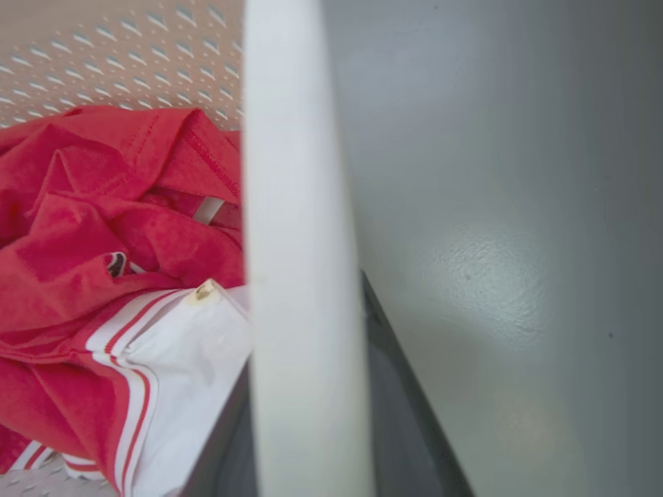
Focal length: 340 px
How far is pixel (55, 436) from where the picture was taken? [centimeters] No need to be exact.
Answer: 14 cm
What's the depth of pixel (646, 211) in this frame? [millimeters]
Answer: 207 mm
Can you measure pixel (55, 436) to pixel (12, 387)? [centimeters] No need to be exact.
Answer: 3 cm
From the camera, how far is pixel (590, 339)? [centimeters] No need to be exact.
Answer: 21 cm
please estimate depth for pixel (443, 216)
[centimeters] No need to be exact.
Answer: 23 cm
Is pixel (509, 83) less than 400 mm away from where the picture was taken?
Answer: yep
